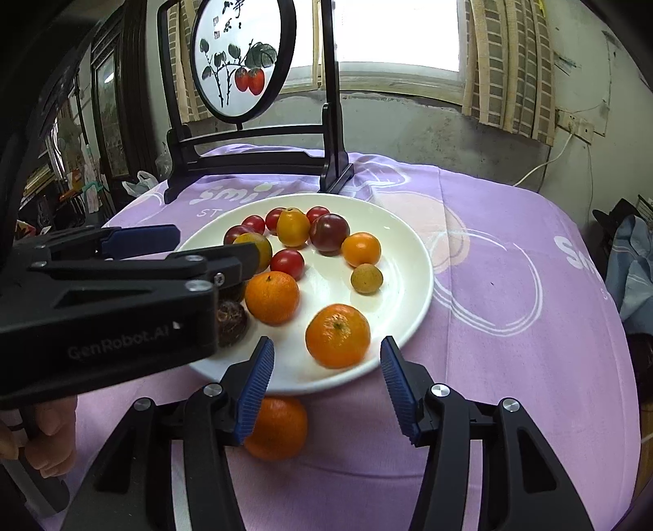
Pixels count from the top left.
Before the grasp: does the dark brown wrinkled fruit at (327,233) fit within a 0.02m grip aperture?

No

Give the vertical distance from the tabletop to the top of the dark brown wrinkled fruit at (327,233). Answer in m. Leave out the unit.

0.036

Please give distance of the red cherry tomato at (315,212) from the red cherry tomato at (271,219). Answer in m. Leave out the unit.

0.052

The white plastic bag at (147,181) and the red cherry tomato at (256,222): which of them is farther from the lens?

white plastic bag

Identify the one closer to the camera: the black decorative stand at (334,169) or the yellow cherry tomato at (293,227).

yellow cherry tomato

